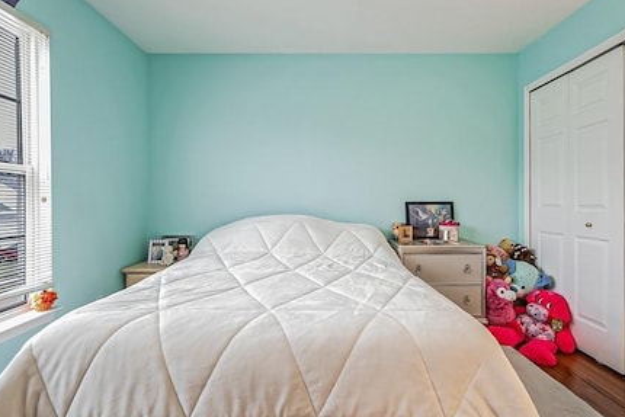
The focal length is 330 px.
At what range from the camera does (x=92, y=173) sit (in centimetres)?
245

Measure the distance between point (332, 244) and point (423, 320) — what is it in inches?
57.6

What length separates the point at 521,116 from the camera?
2803 millimetres

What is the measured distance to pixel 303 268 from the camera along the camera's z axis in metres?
2.16

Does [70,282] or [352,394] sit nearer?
[352,394]

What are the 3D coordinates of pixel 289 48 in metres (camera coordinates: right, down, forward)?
(-0.16, -1.38, 2.90)

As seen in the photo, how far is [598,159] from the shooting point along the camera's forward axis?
2.00 metres

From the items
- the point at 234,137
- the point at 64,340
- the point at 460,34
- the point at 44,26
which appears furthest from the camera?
the point at 234,137

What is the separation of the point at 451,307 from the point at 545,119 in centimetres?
214

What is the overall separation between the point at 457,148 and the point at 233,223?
2.10 meters

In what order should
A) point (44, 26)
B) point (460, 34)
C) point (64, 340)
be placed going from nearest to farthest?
point (64, 340), point (44, 26), point (460, 34)

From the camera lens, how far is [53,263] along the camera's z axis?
7.02ft

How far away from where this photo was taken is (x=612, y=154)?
1882 mm

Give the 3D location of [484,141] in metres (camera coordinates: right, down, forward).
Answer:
(1.60, -0.62, 2.89)

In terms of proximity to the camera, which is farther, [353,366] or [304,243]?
[304,243]

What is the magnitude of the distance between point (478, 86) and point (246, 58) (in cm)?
211

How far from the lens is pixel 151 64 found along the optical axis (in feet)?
10.3

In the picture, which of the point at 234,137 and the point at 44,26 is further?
the point at 234,137

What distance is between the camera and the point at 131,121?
2896 millimetres

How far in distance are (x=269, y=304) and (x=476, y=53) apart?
2.83 meters

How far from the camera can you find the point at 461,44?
2669 millimetres

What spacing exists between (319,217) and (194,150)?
126cm

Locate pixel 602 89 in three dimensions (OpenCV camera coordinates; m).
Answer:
(1.92, -0.79, 1.96)
